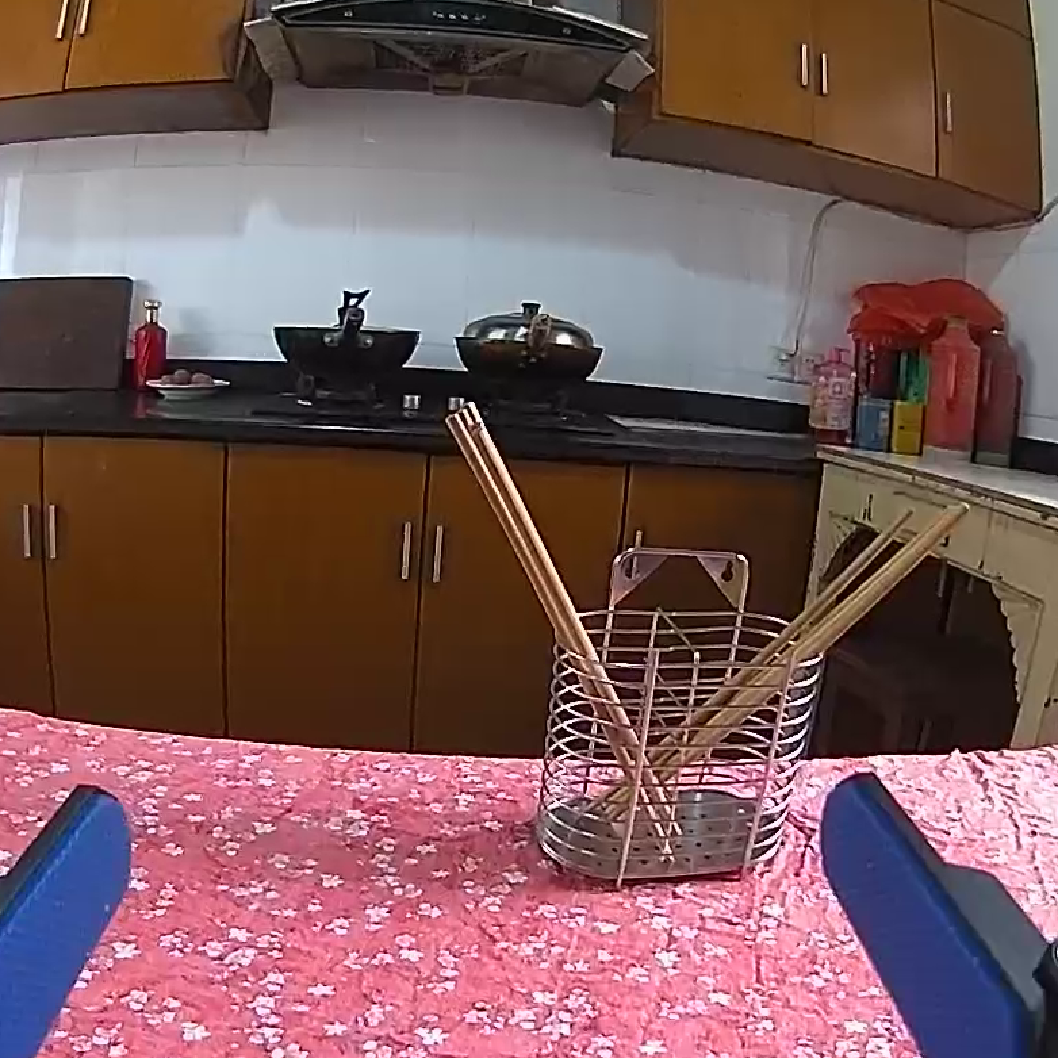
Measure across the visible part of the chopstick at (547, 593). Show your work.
Physical size ≈ 24.4 cm
Edge pixels: (458, 404), (658, 827)
Size in pixels = √((658 - 458)² + (827 - 404)²) = 468 px
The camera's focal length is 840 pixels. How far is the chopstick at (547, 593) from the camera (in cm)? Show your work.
Depth = focal length × physical size / size in pixels = 840 × 24.4 / 468 = 43.8 cm
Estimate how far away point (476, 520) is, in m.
1.534
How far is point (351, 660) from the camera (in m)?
1.576
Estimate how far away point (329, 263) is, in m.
1.936
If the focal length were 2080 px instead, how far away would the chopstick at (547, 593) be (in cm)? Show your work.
Depth = focal length × physical size / size in pixels = 2080 × 24.4 / 468 = 108.4 cm
